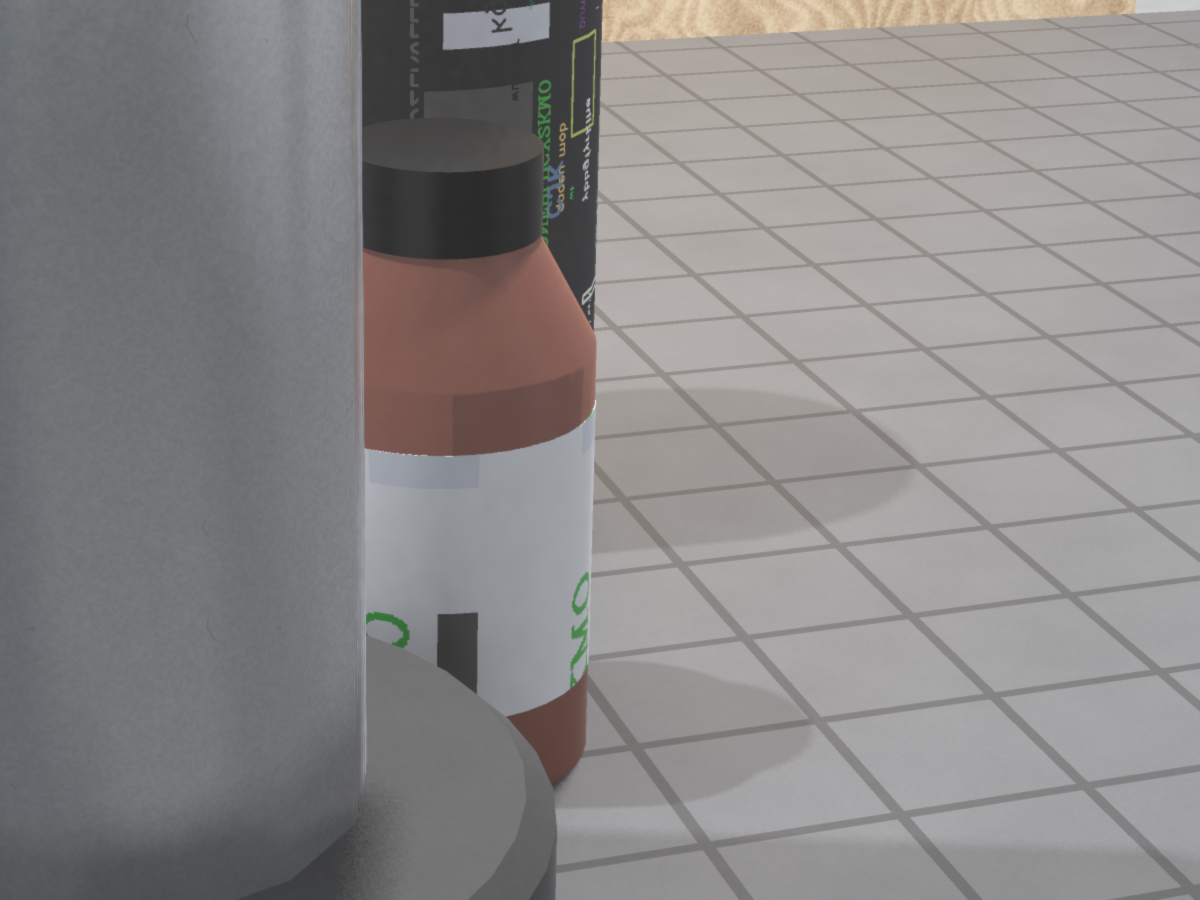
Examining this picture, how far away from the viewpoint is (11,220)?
0.27 metres

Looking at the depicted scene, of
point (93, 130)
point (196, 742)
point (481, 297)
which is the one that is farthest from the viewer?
point (481, 297)

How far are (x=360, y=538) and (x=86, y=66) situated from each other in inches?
3.10

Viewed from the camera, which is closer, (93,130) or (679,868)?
(93,130)

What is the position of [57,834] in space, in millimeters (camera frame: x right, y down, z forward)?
(-62, 44, 298)

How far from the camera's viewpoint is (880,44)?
88.3cm

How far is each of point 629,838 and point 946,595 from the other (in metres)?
0.11

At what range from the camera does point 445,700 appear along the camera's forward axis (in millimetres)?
359

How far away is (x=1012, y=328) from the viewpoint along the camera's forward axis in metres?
0.62

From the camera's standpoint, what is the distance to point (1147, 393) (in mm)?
578

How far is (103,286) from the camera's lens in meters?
0.28

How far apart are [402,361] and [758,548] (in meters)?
0.14

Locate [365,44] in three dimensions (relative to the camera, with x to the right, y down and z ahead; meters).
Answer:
(-0.040, -0.069, 0.445)

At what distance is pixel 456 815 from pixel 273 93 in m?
0.10

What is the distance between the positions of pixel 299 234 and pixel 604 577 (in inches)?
7.90

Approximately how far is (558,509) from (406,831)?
0.08 meters

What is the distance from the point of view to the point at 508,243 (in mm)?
380

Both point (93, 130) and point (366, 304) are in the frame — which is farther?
point (366, 304)

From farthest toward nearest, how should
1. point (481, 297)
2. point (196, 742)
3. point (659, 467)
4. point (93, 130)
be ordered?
point (659, 467)
point (481, 297)
point (196, 742)
point (93, 130)

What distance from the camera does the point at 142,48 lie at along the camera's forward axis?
267 mm

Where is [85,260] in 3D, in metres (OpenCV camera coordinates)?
(-0.054, -0.020, 0.274)

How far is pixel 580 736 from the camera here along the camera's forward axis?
16.34 inches
